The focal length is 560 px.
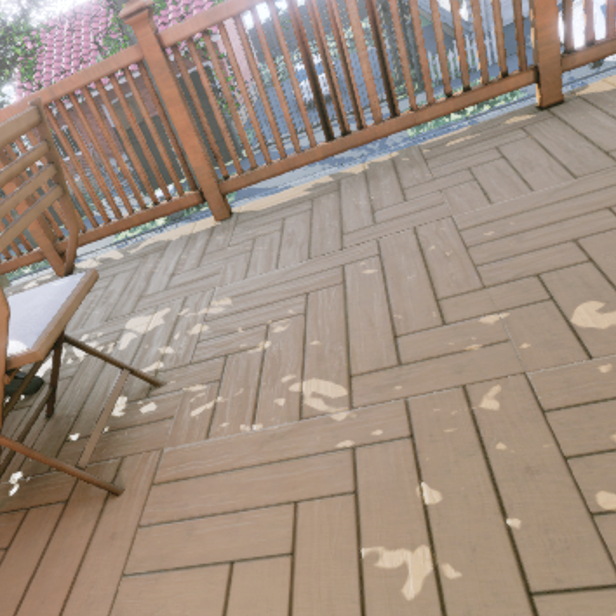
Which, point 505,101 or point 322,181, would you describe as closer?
point 322,181

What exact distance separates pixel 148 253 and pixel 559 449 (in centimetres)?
252

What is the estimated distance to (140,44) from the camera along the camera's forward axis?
277 centimetres

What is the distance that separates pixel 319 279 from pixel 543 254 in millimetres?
764

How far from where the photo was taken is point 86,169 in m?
26.9

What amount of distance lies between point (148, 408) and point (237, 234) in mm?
1349

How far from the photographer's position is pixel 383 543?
1.11 m

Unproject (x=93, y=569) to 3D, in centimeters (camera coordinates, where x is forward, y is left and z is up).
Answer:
(126, 53, -65)

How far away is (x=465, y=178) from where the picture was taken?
8.38ft

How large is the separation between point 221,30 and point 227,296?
4.35ft

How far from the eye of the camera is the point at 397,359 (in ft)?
5.32

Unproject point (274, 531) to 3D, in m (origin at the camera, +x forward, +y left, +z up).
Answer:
(1.21, 0.08, -0.51)

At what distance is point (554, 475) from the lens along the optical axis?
1.14 metres

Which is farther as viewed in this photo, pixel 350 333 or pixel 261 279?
pixel 261 279

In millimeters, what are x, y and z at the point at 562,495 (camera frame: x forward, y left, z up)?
(1102, -481, -365)

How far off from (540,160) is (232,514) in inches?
75.4

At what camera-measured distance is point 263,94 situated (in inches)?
115

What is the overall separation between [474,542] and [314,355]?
2.68ft

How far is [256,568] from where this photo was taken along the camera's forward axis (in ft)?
3.73

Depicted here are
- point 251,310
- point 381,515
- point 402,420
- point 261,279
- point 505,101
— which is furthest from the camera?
point 505,101

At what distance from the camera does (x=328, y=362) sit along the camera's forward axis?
1710 millimetres

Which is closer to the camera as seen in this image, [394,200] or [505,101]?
[394,200]

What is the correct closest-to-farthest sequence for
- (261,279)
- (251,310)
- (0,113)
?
(251,310) → (261,279) → (0,113)
